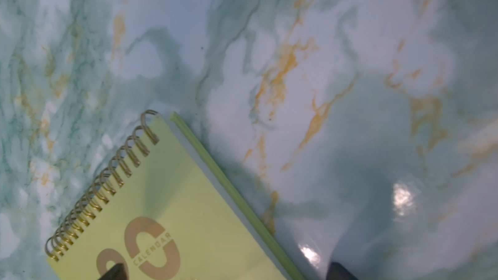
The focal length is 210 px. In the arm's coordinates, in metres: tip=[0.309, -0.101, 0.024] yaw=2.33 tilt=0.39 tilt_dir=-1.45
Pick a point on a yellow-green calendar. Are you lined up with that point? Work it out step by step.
Yellow-green calendar: pixel (189, 194)
Spot straight below the gripper: (224, 271)
Offset right in the picture ≈ -0.016 m
Offset up in the picture ≈ 0.035 m
Picture right, in the arm's axes = (cos(yaw), sin(yaw)) = (cos(2.33), sin(2.33)) = (-0.688, 0.725)
Picture up, in the arm's axes = (-sin(yaw), cos(yaw)) = (-0.725, -0.688)
Move = offset right * picture right + offset up * picture up = -0.016 * (-0.688, 0.725) + 0.035 * (-0.725, -0.688) = (-0.014, -0.036) m
New position = tip + move = (0.309, -0.101) + (-0.014, -0.036) = (0.295, -0.137) m
Distance to move = sqrt((-0.014)^2 + (-0.036)^2) = 0.039 m
Lined up (within 0.02 m)? 0.039 >= 0.02, so no
